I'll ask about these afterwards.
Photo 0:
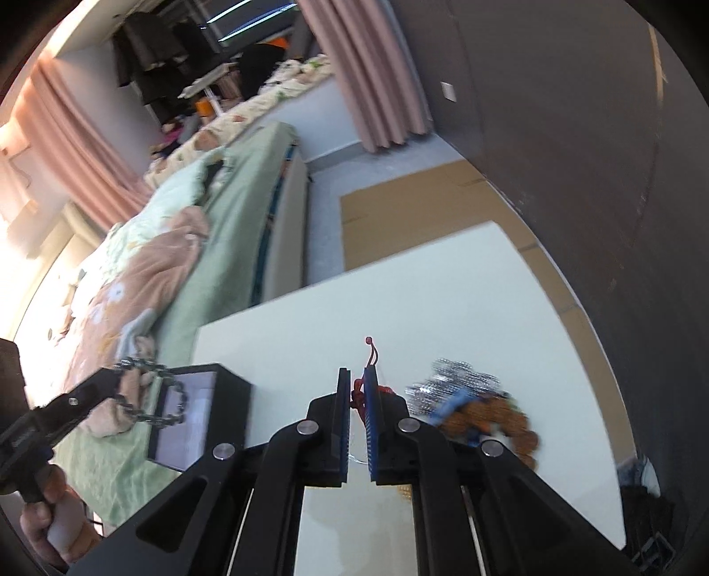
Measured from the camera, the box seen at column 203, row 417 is 0.209 meters away.
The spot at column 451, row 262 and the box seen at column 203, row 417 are 0.294 meters apart.
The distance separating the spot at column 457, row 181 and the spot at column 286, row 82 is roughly 1.158 meters.
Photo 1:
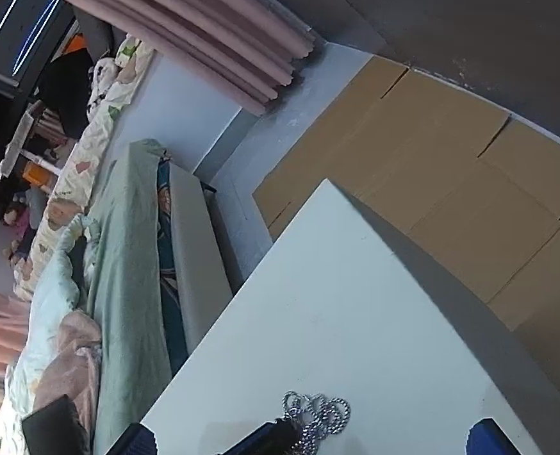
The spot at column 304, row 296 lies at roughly 0.291 meters from the camera.
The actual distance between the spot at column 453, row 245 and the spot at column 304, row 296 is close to 0.540 meters.
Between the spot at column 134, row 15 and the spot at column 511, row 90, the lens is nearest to the spot at column 511, row 90.
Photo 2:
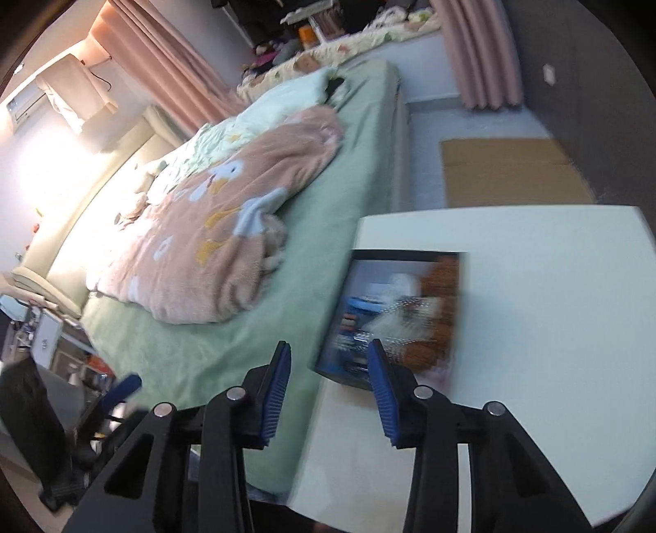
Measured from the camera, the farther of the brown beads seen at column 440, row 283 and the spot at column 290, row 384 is the spot at column 290, row 384.
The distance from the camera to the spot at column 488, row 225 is 0.249 meters.
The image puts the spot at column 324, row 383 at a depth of 0.241 meters.
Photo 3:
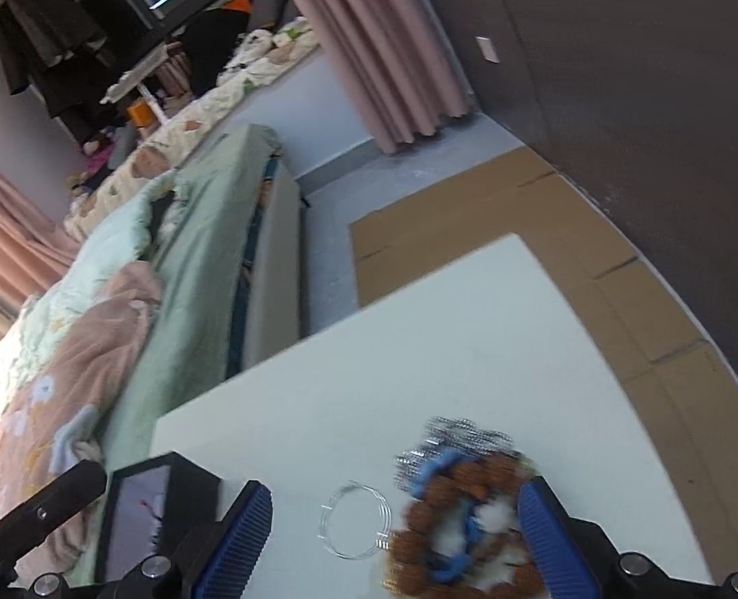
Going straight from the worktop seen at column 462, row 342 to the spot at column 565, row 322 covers 0.077 meters.
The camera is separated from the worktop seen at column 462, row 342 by 0.301 meters.
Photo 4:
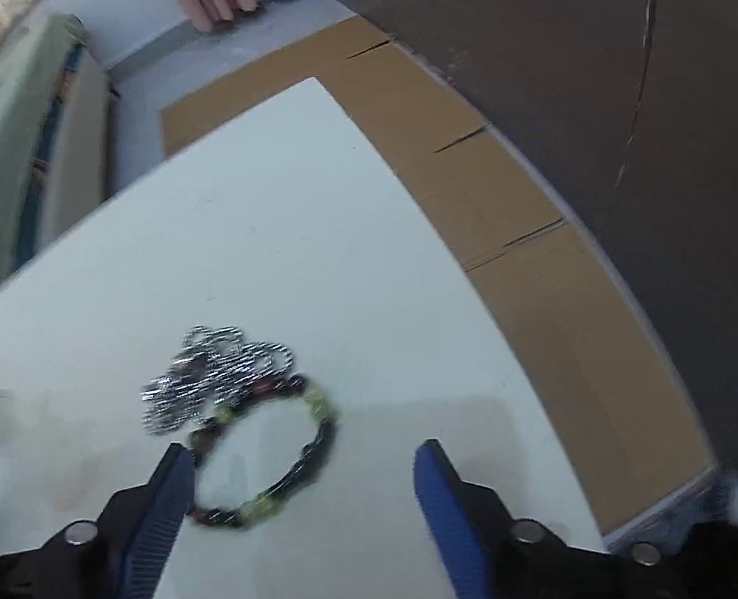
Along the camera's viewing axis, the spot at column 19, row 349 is 0.223 meters out.
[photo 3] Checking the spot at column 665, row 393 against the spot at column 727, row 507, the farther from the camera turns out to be the spot at column 665, row 393.
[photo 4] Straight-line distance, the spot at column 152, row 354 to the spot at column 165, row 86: 1.424 meters.
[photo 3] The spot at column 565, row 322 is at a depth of 0.264 meters.
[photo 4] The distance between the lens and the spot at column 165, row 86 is 1.251 meters.
